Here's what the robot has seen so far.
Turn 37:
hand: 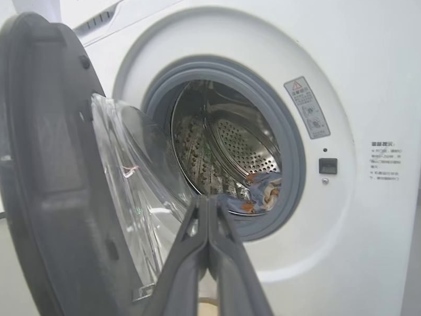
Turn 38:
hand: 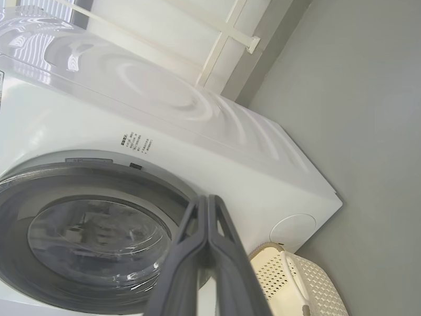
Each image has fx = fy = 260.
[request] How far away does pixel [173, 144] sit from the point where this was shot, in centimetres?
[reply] 41.1
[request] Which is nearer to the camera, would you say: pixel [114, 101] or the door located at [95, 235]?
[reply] pixel [114, 101]
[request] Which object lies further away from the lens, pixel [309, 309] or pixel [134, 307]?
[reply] pixel [134, 307]
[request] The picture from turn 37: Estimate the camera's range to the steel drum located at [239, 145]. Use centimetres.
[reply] 71.9
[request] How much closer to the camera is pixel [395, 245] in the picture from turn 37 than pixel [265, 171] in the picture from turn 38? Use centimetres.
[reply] 15.9
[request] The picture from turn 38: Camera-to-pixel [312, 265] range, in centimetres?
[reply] 50.6
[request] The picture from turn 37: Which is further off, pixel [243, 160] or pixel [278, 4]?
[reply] pixel [243, 160]
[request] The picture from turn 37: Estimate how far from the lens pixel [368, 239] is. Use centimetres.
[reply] 32.5
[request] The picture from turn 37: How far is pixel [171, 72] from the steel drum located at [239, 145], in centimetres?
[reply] 36.1
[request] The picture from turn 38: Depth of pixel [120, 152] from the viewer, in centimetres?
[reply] 40.8
